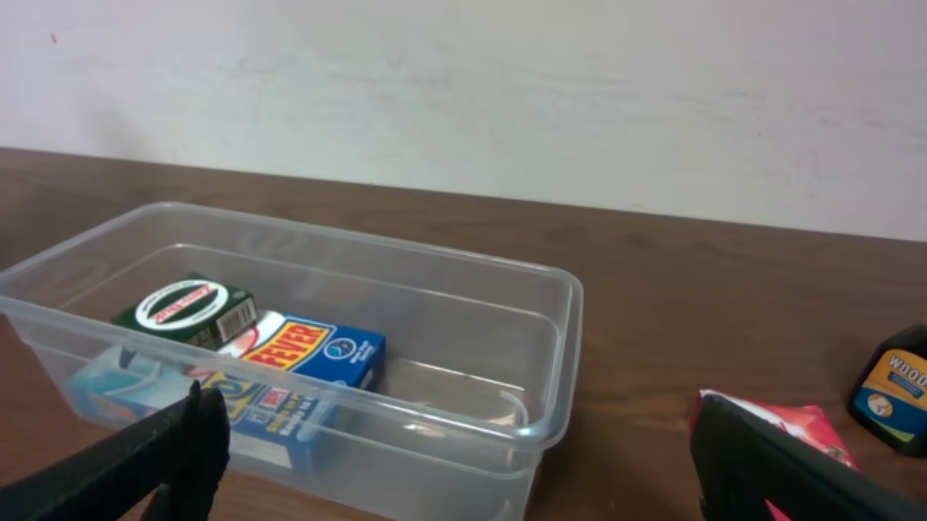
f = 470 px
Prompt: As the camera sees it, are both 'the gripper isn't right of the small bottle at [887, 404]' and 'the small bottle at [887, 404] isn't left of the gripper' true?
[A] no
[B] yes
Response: [B]

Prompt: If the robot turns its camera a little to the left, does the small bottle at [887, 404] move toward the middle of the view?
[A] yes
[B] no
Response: [B]

